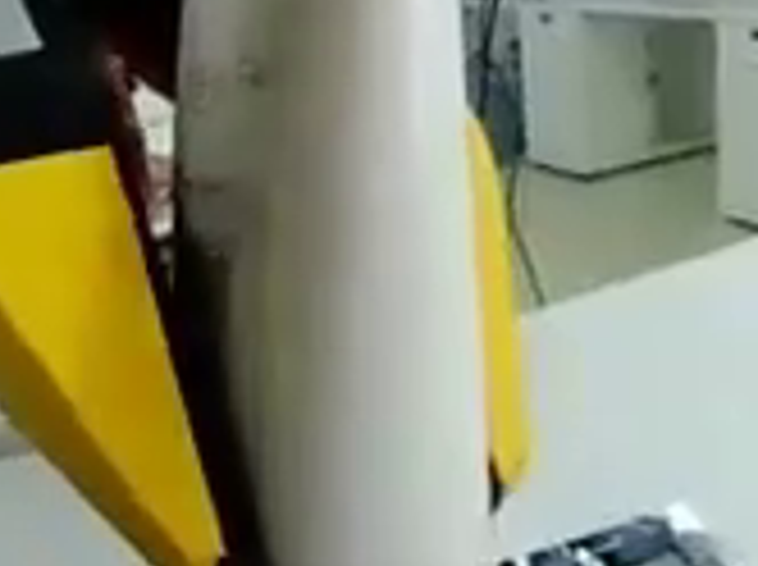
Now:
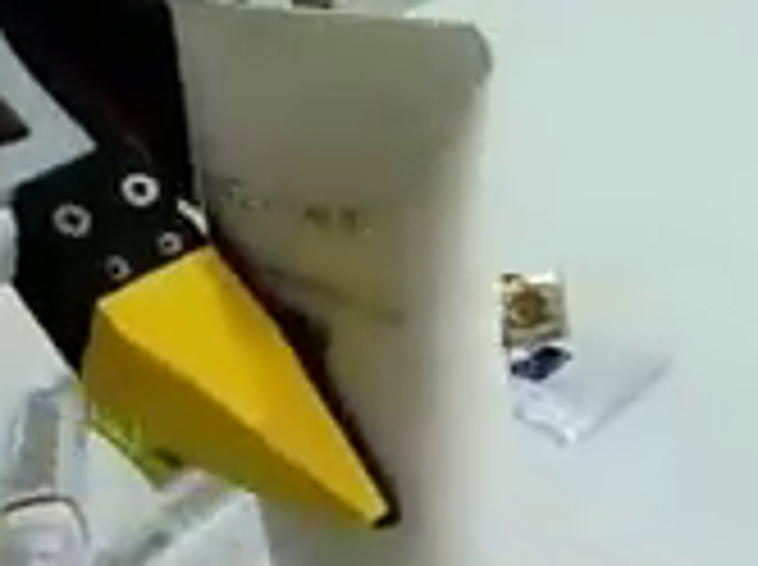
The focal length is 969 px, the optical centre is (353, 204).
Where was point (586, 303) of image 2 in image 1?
out of view
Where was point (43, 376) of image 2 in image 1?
out of view
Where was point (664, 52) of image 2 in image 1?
out of view
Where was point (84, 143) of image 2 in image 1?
moved
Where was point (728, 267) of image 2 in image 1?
out of view
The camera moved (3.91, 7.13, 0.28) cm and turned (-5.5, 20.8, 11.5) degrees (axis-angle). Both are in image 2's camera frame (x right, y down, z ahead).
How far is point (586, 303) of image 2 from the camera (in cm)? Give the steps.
In image 1: out of view, so can't triangulate
Depth ≈ 43.8 cm
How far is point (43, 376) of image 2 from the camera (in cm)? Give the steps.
In image 1: out of view, so can't triangulate
Depth ≈ 46.4 cm
